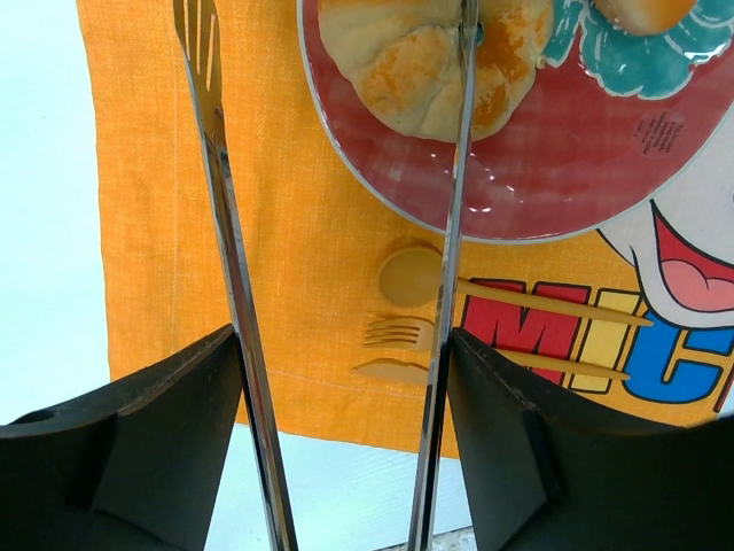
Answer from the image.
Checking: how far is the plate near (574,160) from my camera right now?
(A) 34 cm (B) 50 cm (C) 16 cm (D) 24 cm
(D)
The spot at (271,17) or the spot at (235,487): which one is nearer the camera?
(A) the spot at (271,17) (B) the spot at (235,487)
(A)
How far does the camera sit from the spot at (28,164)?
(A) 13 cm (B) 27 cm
(B)
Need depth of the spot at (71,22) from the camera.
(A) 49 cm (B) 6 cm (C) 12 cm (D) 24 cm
(D)
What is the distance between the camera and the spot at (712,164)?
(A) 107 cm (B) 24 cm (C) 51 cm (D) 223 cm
(B)
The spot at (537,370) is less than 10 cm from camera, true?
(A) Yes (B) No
(B)
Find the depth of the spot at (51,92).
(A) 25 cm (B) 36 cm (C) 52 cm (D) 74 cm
(A)
